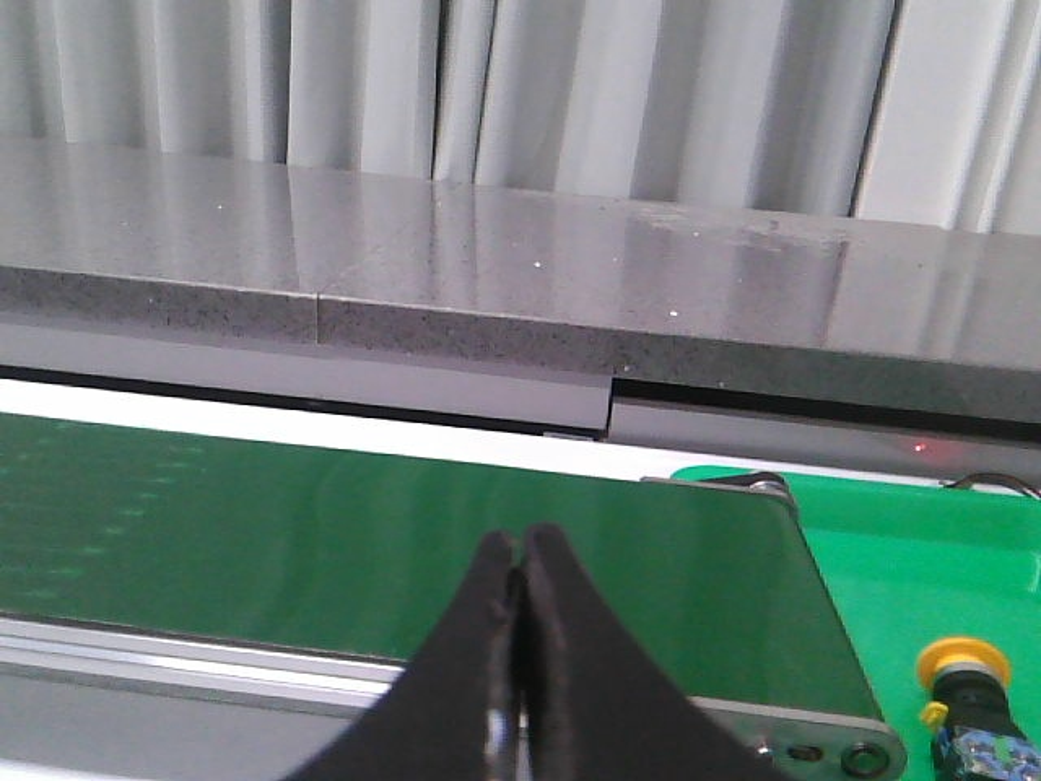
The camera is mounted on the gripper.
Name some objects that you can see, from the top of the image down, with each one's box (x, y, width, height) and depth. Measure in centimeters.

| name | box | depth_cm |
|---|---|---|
| green drawer | [0, 415, 878, 303] | 33.7 |
| black cable | [945, 472, 96, 28] | 56.9 |
| yellow and black object | [917, 636, 124, 145] | 32.1 |

